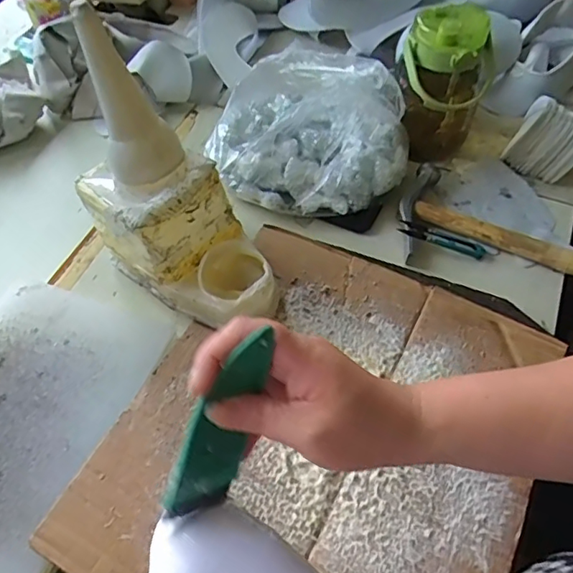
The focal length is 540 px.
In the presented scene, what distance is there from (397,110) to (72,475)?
524 mm

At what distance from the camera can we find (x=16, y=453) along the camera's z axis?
0.476 meters

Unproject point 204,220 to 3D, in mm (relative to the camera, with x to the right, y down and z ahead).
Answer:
(-80, -65, 528)

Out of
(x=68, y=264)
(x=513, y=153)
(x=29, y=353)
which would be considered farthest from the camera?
(x=513, y=153)

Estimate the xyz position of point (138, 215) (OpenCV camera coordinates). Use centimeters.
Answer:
(-13.2, -6.3, 48.2)

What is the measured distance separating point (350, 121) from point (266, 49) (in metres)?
0.333

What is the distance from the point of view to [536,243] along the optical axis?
0.608 meters

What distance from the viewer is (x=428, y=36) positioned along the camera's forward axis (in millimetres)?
603

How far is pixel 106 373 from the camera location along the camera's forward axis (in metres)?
0.519

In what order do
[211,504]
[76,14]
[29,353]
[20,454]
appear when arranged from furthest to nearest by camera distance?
[29,353], [20,454], [76,14], [211,504]

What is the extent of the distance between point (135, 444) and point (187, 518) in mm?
165

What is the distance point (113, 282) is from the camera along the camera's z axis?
1.979ft

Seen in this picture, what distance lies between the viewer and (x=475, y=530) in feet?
1.441

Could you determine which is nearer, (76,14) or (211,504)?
(211,504)

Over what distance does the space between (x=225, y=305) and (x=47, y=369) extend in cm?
18.4

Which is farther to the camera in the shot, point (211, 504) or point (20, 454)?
point (20, 454)

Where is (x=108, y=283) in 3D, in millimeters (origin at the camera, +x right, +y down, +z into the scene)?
(-200, -4, 604)

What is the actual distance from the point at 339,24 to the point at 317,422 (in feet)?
2.151

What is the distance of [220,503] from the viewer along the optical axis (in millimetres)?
334

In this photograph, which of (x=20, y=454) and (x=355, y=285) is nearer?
(x=20, y=454)

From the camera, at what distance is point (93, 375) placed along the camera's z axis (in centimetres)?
51.8

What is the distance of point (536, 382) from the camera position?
31.2cm

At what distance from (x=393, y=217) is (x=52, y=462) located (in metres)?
0.446
